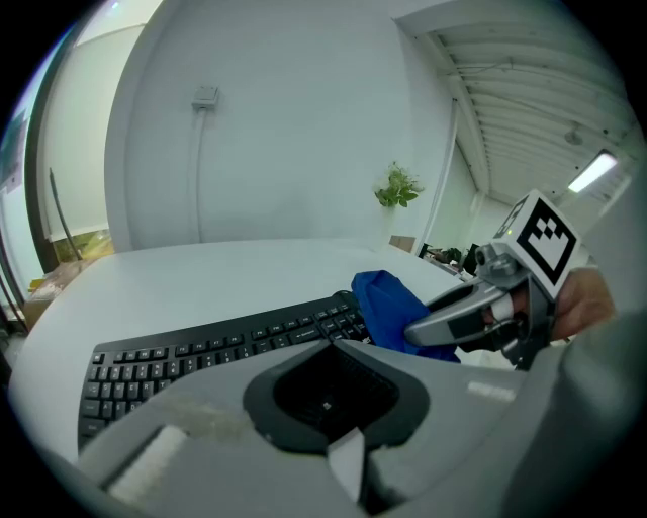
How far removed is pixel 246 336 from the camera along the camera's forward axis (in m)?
0.146

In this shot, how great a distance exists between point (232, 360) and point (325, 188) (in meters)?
0.717

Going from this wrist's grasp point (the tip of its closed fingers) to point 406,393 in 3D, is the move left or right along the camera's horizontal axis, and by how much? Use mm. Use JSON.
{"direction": "right", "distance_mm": 22}

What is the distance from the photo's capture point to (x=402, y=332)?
142mm

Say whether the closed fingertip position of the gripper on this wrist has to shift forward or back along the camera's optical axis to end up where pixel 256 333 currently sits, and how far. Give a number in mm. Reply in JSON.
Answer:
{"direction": "forward", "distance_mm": 42}

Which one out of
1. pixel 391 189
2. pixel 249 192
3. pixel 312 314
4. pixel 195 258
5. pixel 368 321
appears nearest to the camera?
pixel 368 321

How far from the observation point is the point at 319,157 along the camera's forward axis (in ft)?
1.968

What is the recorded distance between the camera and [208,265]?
295mm

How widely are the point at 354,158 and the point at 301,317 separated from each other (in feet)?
2.604

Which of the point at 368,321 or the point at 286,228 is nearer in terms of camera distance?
the point at 368,321

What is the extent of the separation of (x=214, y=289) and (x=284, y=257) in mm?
196

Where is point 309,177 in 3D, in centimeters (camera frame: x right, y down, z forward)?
(-7.1, -36.8, 61.9)

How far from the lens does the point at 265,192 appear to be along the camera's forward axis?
55.6 cm

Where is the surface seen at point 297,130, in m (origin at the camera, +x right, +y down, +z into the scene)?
(-0.115, -0.534, 0.502)

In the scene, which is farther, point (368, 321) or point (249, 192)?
point (249, 192)

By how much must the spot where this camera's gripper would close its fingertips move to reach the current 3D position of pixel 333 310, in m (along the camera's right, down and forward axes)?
(0.002, 0.015, 0.097)

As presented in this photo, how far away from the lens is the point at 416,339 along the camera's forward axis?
0.127m

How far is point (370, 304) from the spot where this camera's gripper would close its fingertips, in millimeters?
69

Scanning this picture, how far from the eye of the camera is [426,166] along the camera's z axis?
1033mm

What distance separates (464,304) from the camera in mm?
106

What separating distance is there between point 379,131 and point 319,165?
454 mm

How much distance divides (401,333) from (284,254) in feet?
1.143

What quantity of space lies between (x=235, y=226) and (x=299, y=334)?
21.93 inches

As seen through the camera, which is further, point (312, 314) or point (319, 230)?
point (319, 230)

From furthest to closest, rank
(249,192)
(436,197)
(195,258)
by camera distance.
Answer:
(436,197), (249,192), (195,258)

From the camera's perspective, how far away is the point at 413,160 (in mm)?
923

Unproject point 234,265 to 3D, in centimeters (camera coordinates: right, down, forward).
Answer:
(-20.9, 1.0, 31.5)
